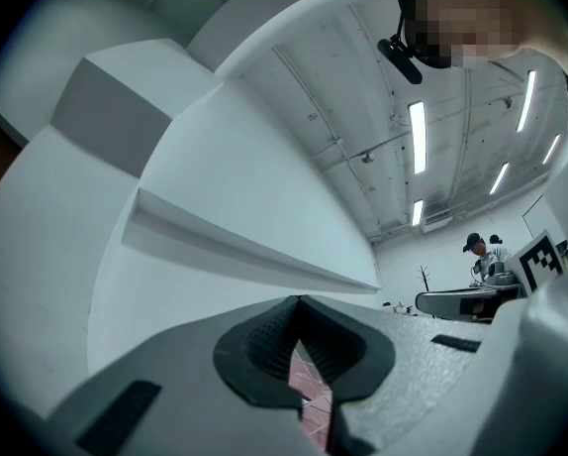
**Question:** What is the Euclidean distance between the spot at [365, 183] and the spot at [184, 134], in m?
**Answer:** 3.055 m.

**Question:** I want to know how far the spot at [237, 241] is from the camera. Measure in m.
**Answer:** 0.702 m.

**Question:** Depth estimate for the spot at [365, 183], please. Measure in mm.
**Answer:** 2701 mm.

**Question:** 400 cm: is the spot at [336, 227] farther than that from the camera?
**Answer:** No.

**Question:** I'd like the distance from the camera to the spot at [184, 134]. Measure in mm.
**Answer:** 531 mm.

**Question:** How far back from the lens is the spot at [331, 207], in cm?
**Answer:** 200.8 cm.

